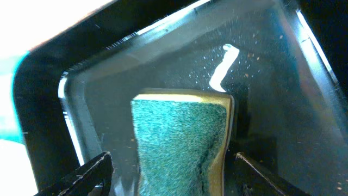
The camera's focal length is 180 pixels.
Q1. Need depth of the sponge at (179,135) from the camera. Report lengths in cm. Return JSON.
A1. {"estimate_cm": 9.7}

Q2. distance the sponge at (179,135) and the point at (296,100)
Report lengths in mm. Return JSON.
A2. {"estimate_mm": 71}

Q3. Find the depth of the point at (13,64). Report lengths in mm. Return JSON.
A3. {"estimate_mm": 159}

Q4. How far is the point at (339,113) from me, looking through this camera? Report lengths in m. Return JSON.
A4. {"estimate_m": 0.095}

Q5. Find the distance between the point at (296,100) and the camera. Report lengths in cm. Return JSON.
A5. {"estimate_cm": 10.3}

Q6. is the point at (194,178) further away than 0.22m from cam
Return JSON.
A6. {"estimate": false}

